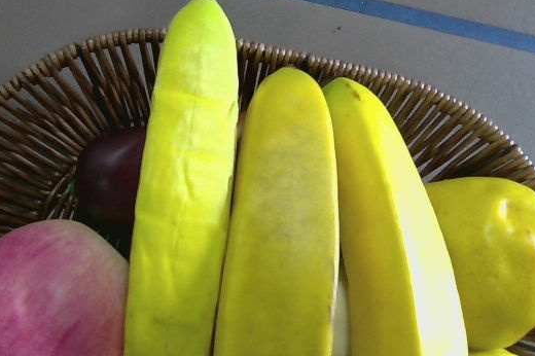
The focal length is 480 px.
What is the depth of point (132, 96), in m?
0.245
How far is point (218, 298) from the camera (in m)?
0.161
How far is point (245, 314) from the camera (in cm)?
15.4
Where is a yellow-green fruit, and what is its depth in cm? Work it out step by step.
Location: (489, 215)
Endpoints: (478, 177), (522, 336)
Size in pixels = sqrt((522 - 478)**2 + (336 - 177)**2) = 165 px
Physical size ~ 6.6 cm
Distance from the camera = focal length * physical size / size in pixels = 480 * 6.6 / 165 = 19.2 cm
